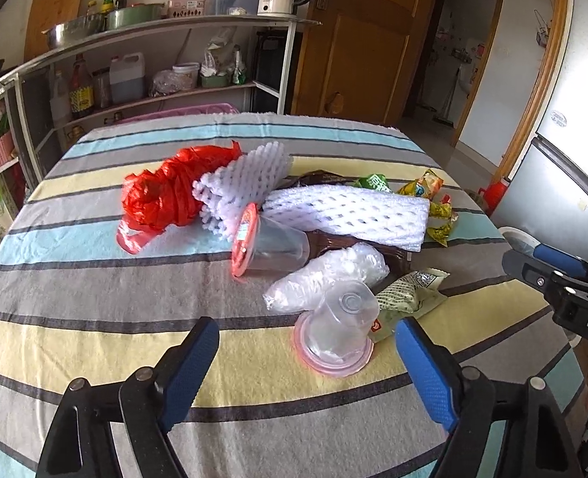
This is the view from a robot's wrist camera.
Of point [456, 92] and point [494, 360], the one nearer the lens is point [494, 360].
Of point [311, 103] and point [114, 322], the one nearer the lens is point [114, 322].
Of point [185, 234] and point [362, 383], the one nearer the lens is point [362, 383].
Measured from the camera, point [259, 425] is 10 centimeters away.
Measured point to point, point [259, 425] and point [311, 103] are 127 centimeters apart.
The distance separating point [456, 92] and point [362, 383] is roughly 401 centimeters.
